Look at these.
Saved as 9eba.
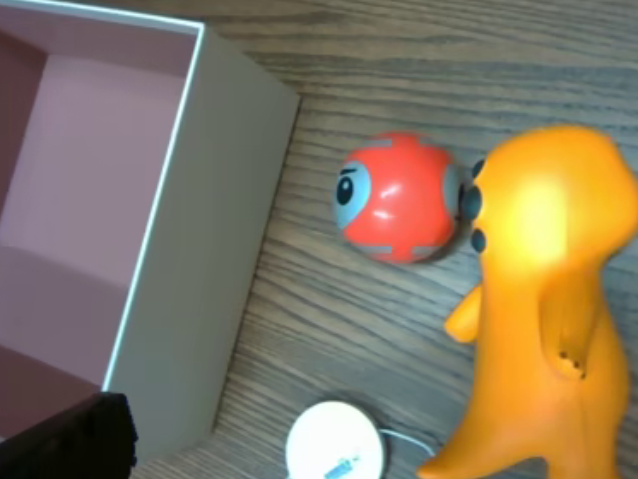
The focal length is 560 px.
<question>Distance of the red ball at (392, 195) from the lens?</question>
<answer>~0.226 m</answer>
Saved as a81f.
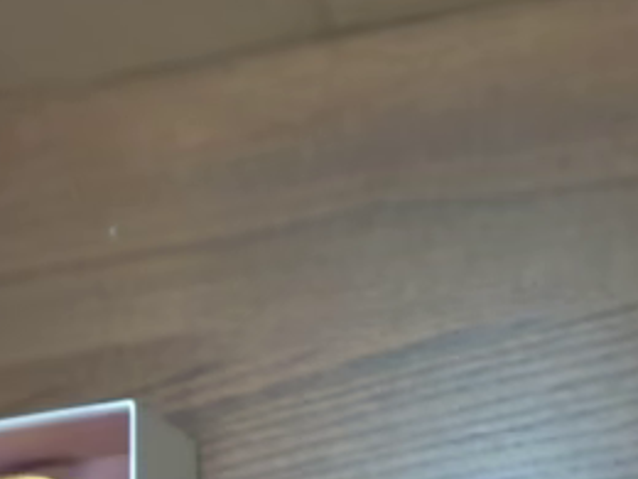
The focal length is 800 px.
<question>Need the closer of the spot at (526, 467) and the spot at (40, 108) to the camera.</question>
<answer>the spot at (526, 467)</answer>
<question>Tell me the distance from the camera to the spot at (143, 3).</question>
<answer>~0.583 m</answer>
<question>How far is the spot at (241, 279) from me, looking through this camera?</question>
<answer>~0.539 m</answer>
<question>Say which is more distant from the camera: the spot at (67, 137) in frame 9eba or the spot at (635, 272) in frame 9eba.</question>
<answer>the spot at (67, 137) in frame 9eba</answer>
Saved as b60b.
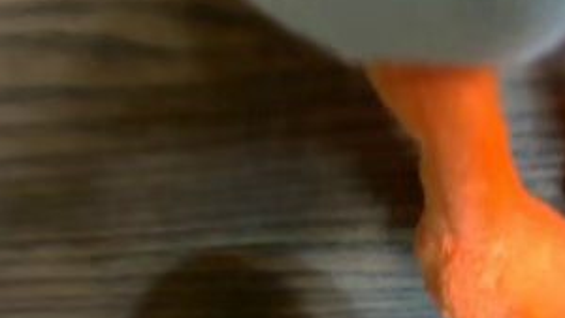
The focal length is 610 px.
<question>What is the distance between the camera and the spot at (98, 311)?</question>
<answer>~0.127 m</answer>
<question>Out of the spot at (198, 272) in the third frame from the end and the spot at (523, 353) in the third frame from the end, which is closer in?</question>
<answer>the spot at (523, 353) in the third frame from the end</answer>
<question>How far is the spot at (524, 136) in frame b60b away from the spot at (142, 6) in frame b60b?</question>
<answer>~0.072 m</answer>
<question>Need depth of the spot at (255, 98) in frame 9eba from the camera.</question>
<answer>~0.271 m</answer>
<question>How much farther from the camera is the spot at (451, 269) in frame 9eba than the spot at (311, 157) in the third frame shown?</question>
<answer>0.154 m</answer>
